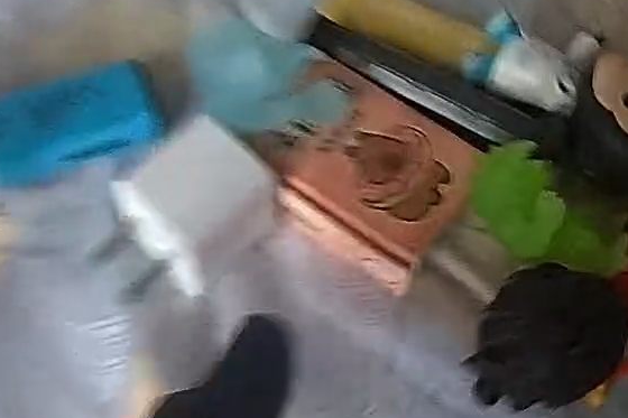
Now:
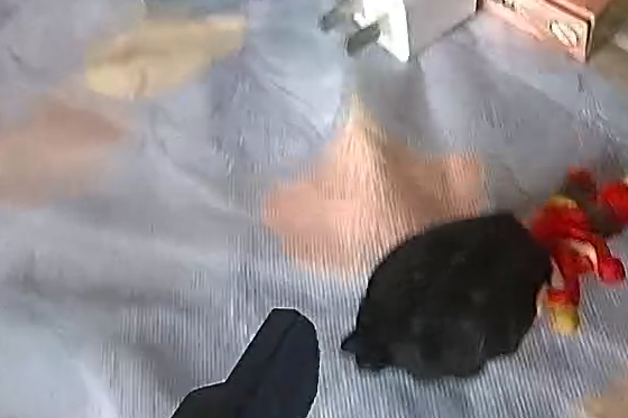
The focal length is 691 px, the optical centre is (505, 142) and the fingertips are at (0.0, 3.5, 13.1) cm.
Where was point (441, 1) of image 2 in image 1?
[234, 235]
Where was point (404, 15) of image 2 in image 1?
[192, 258]
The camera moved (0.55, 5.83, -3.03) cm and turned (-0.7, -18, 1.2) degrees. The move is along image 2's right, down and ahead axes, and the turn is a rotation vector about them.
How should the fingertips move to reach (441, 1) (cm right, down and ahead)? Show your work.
Same point in image 1: (234, 235)
Lens distortion: significant, but it mostly cancels in the depth
With the camera's turn undone = (234, 235) rotated by (0.7, 18, -1.2) degrees = (466, 224)
Shift in y = 224 − 1 = 223 px
Pixels from centre = 224 − 142 = 82 px
Depth = (focal length × move down − pixels from centre × move ahead) / shift = (691 × 5.83 − 82 × (-3.03)) / 223 = (4028.53 − (-248.46)) / 223 = 4276.99 / 223 = 19.2 cm
Right of the camera = (x − centre x) × depth / focal length = (441 − 505) × 19.2 / 691 = -1.8 cm
Down from the camera = (y − centre y) × depth / focal length = (1 − 142) × 19.2 / 691 = -3.9 cm
From the fingertips = (right, down, depth) − fingertips = (-1.8, -3.9, 19.2) − (0.0, 3.5, 13.1) = (-1.8, -7.4, 6.1) cm
Between the fingers? no
